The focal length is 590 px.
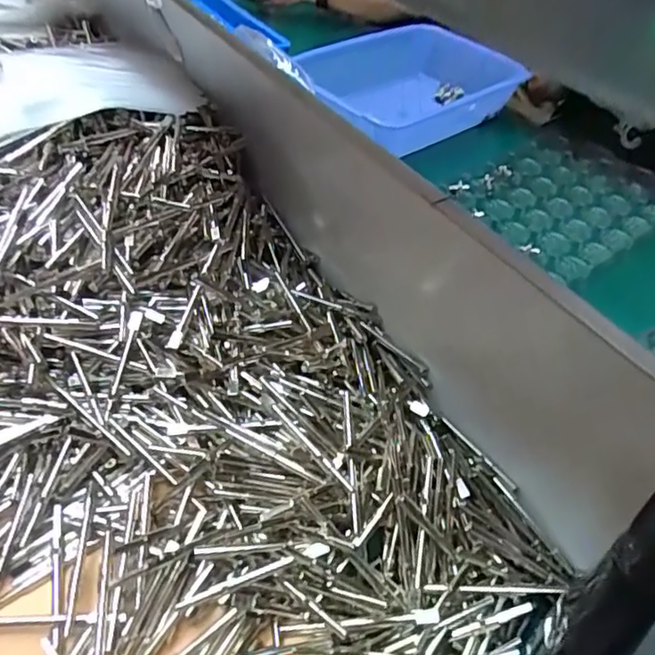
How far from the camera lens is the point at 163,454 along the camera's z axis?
497mm

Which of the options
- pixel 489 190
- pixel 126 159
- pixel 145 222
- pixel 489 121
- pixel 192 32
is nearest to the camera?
pixel 145 222

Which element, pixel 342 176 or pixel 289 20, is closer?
pixel 342 176

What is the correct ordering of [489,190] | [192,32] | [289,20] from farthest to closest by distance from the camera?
[289,20] → [489,190] → [192,32]

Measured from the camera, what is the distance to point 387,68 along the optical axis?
110.9cm

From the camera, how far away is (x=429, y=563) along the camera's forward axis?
17.66 inches

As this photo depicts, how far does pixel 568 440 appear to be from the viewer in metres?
0.48

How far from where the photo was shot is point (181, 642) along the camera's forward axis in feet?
1.37

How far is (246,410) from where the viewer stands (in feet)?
1.73

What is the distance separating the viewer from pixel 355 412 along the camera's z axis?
50.6cm

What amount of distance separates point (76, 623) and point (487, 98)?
0.95 metres

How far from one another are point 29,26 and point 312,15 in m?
0.70

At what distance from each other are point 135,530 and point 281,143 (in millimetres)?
418

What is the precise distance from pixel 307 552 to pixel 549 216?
605 millimetres

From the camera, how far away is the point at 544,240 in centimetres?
79.2

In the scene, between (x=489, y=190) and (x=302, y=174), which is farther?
(x=489, y=190)

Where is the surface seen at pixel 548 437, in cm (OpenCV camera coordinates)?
(18.8, 9.3, 49.0)

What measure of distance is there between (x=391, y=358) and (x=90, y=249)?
0.31 metres

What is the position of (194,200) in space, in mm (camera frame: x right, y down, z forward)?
(-135, -130, 606)

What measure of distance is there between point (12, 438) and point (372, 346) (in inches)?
12.54

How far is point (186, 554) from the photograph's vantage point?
1.435 feet

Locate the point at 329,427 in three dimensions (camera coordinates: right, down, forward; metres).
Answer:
(0.002, 0.084, 0.493)

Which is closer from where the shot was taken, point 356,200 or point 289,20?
point 356,200
